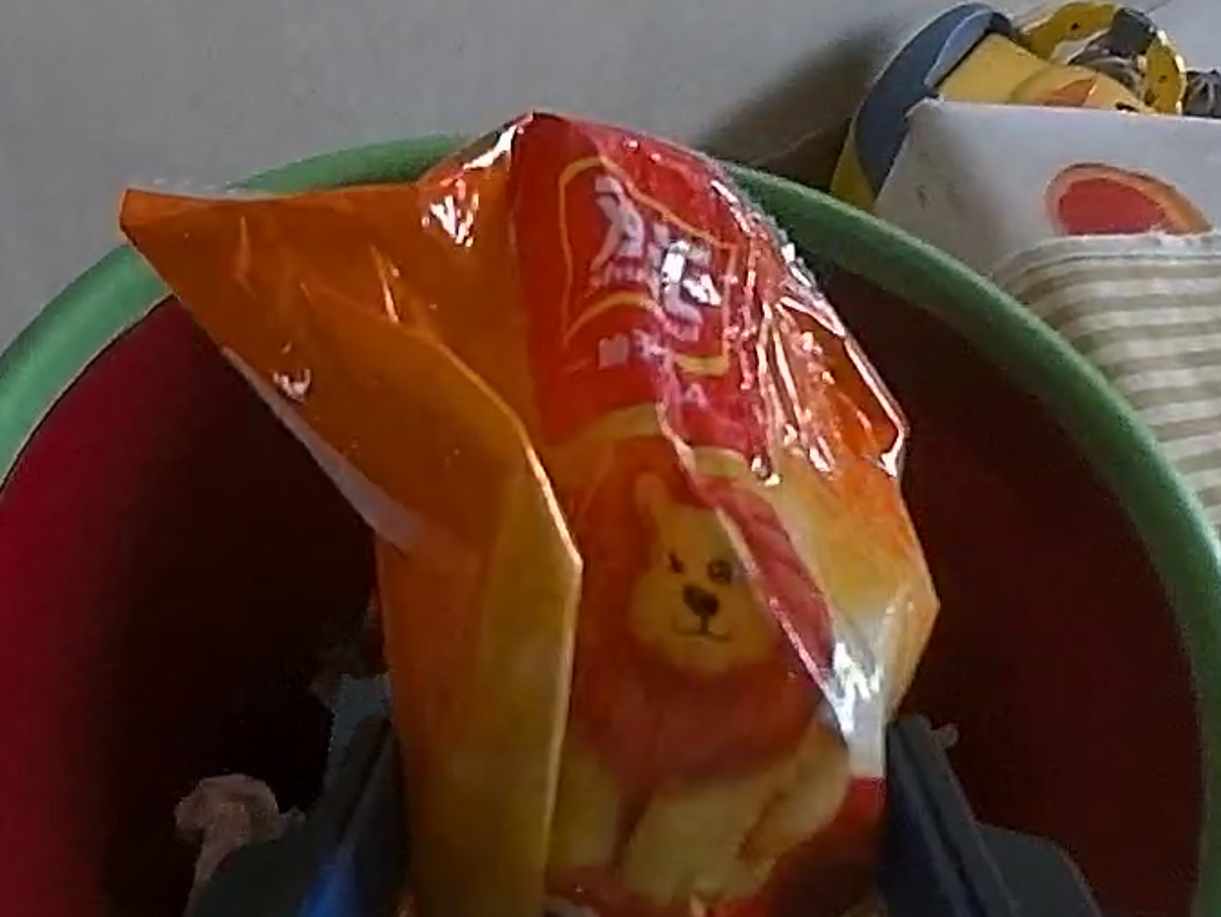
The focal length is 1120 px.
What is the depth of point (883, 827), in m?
0.10
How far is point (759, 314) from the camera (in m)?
0.12
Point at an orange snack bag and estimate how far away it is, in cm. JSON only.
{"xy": [656, 597], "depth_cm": 10.0}
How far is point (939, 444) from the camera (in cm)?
24.5
